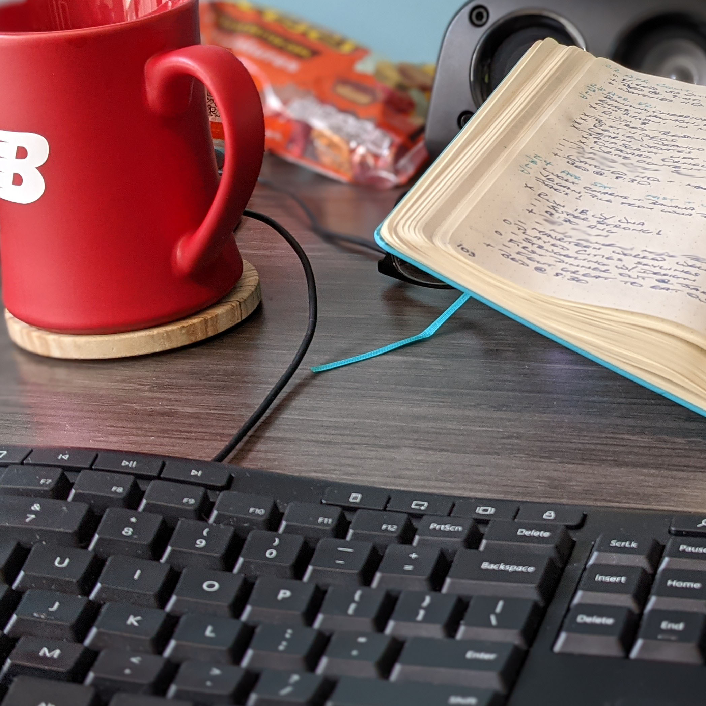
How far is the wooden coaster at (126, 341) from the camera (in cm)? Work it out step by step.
Edge pixels: (11, 339), (260, 288)
Actual span ≈ 12.7 cm
Span in the image = √((260 - 11)² + (339 - 288)²) = 254 px
Focal length ≈ 1150 px
Distance = focal length · actual span / span in the image = 1150 · 12.7 / 254 = 57.5 cm
